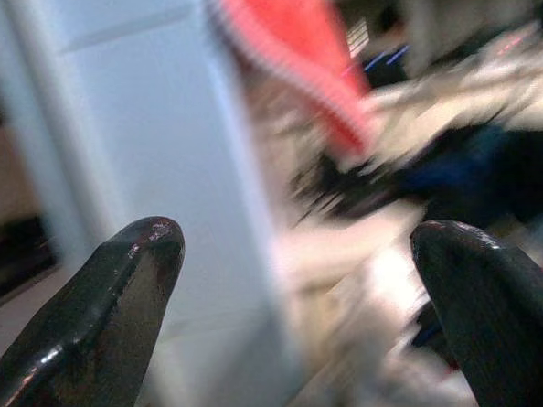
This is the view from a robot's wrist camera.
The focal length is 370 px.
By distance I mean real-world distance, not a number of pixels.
Euclidean distance pixel 114,196 to pixel 94,48	13.0 centimeters
depth reading for pixel 266,365	36.7 centimeters
pixel 281,76 distance from lens	35.4 centimeters
closest between pixel 233,370 and pixel 94,48	Pixel 94,48
